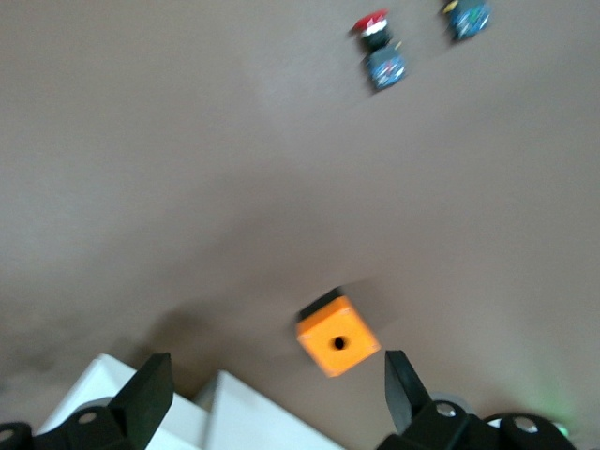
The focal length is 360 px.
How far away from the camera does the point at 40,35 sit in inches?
15.84

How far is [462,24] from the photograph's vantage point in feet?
1.328

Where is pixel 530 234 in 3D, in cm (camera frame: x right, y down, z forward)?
(32.2, 1.2, 50.8)

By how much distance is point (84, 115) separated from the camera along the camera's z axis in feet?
1.403

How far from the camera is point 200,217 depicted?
0.470 m

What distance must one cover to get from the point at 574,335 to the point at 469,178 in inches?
12.49

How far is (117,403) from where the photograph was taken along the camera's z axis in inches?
4.48

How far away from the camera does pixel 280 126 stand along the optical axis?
446mm

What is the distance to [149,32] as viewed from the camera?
40.9cm

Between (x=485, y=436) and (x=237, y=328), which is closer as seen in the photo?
(x=485, y=436)

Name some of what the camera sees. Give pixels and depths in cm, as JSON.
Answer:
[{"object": "cabinet", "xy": [234, 417], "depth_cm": 45.8}]

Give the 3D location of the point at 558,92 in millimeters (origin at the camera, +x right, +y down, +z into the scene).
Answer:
(326, -171, 458)

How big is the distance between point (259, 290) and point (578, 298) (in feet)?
1.569

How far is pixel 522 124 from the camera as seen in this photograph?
0.466 meters

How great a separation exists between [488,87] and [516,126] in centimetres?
6.3

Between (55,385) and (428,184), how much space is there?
23.48 inches

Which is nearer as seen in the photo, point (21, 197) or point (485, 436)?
point (485, 436)
